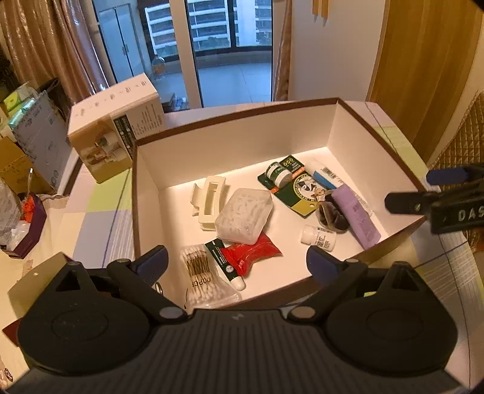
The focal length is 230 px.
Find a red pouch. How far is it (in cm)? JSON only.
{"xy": [241, 256], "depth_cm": 29.6}
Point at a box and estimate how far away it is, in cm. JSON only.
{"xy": [106, 123], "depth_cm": 33.7}
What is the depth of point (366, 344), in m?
0.04
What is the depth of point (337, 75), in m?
0.73
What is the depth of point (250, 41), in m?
2.44
